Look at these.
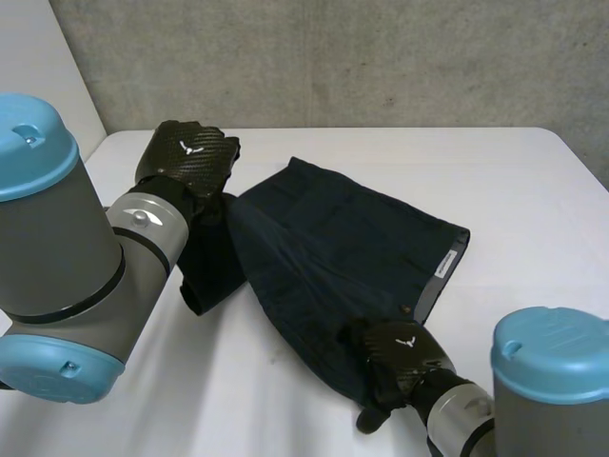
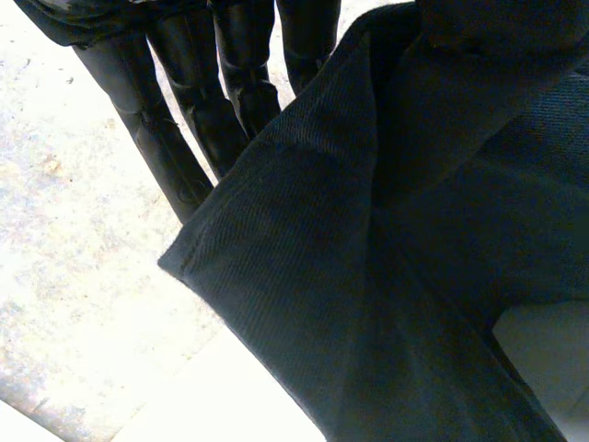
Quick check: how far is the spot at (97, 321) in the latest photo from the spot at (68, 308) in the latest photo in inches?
roughly 2.0 inches
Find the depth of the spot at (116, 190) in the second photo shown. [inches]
The camera is 24.3 inches from the spot at (116, 190) in the second photo shown.
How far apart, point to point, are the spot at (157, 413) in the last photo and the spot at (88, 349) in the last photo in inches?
Roughly 6.5 inches.
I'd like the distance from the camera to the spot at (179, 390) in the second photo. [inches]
Somewhere near 24.7 inches.
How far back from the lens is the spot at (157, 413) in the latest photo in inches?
About 24.3 inches.
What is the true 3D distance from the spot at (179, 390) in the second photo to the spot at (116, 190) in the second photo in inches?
Estimated: 14.4 inches.
